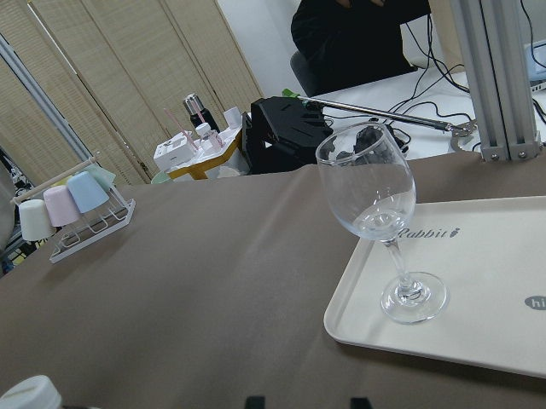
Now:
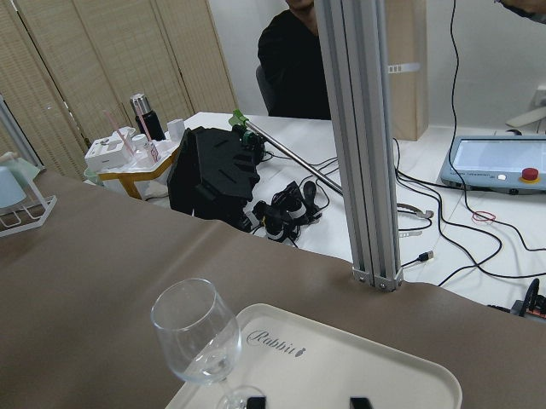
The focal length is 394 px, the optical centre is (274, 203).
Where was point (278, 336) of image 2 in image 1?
[421, 227]
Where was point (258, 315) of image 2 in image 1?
hidden
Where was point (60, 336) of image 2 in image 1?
[182, 294]
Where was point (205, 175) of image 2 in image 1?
[280, 133]
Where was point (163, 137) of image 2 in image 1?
[220, 130]
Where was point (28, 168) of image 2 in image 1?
[106, 173]
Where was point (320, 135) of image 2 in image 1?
[378, 93]
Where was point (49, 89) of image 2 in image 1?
[101, 122]
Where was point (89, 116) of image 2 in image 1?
[140, 143]
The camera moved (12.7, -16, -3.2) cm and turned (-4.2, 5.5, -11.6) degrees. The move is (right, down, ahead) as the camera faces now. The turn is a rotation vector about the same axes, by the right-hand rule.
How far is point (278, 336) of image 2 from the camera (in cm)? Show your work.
In image 1: (421, 227)
Lens distortion: small
Without the rotation = (421, 227) rotated by (4.2, -5.5, 11.6) degrees = (374, 222)
Disparity in y = 222 − 336 = -114 px
Pixels from centre = 222 − 203 = 19 px
Depth = (focal length × move down − pixels from centre × move ahead) ÷ disparity = (394 × (-16) − 19 × (-3.2)) ÷ (-114) = (-6304 − (-60.8)) ÷ (-114) = -6243.2 ÷ (-114) = 54.8 cm
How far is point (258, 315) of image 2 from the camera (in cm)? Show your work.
In image 1: hidden, so can't triangulate
Estimated depth ≈ 59.1 cm
